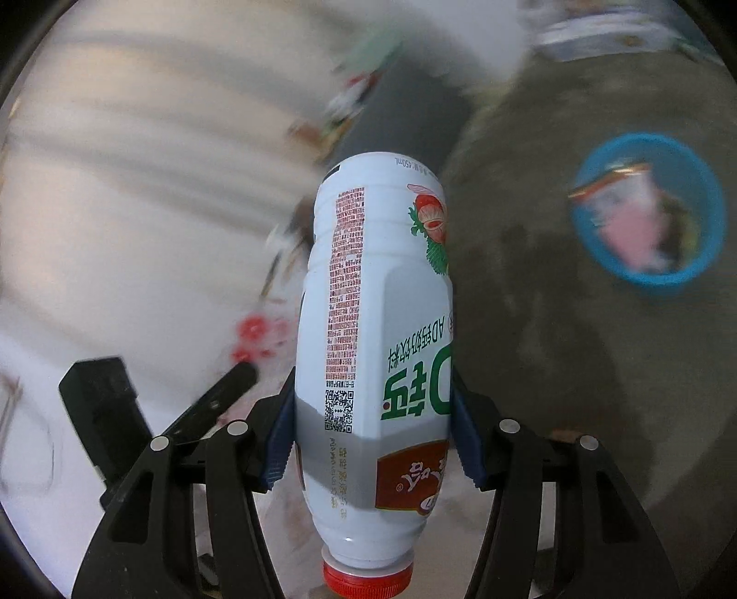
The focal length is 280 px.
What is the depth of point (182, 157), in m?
0.785
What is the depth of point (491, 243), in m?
0.755
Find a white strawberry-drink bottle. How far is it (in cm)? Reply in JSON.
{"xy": [372, 385], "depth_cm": 9.2}
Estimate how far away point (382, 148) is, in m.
0.904
